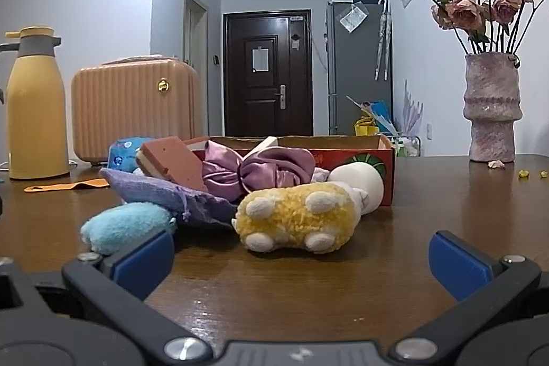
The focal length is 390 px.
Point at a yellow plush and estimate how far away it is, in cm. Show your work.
Position in the image: (317, 216)
Edges: (235, 217), (359, 217)
Apparent size = 359 - 235 = 124 px
Physical size ≈ 10.6 cm
Depth = focal length · physical size / apparent size = 390 · 10.6 / 124 = 33.3 cm
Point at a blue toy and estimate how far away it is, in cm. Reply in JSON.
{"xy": [118, 226], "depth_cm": 30.2}
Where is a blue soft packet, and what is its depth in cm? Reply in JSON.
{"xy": [121, 154], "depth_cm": 72.9}
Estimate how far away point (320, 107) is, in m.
5.147
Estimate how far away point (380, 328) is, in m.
0.204
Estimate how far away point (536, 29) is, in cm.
91.3
